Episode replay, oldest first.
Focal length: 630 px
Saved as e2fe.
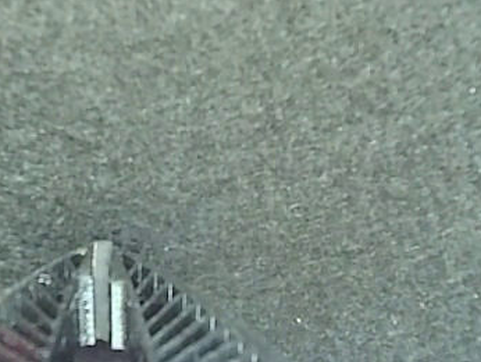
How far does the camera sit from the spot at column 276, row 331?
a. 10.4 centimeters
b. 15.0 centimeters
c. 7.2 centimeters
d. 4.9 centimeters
b.
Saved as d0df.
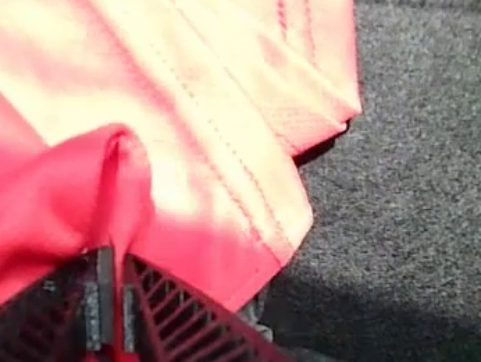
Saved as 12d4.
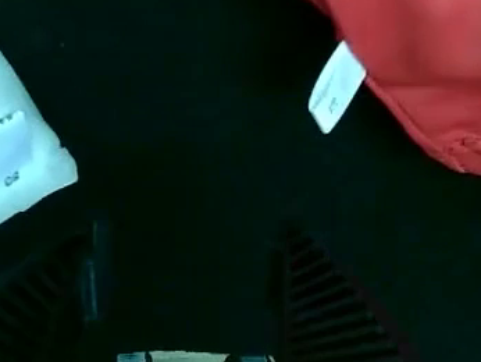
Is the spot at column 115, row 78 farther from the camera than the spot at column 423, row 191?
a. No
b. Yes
a.
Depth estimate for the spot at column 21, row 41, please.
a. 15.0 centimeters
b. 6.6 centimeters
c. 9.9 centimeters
a.
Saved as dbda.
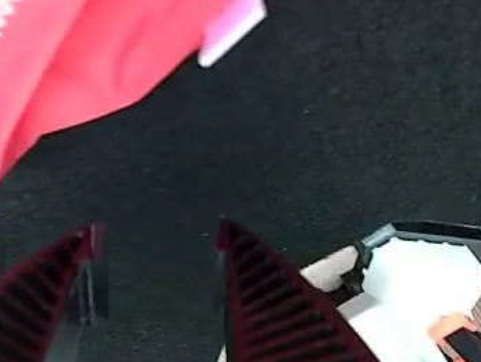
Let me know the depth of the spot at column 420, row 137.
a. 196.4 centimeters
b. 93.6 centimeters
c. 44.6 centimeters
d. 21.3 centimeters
d.
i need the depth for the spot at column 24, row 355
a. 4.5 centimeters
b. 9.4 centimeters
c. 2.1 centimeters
b.
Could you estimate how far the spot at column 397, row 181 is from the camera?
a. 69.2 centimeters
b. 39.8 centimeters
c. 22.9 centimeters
c.
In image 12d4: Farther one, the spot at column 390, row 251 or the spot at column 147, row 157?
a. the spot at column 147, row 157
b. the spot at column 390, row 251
b.
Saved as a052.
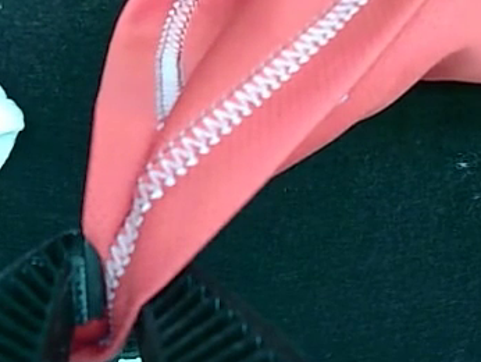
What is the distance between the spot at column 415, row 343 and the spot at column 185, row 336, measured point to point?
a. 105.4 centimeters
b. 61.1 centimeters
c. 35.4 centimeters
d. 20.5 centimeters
d.
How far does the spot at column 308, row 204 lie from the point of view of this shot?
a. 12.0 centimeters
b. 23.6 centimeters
b.
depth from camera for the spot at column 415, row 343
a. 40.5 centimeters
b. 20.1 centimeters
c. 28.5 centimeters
c.
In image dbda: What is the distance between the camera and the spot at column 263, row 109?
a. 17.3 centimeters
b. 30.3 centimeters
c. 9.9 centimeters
a.
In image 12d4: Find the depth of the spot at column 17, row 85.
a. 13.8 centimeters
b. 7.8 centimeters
a.
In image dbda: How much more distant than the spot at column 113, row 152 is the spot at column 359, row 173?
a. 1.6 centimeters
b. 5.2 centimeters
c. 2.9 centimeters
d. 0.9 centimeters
b.
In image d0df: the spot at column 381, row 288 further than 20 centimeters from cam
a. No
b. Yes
a.
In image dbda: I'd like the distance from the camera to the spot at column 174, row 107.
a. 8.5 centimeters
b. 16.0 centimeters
b.
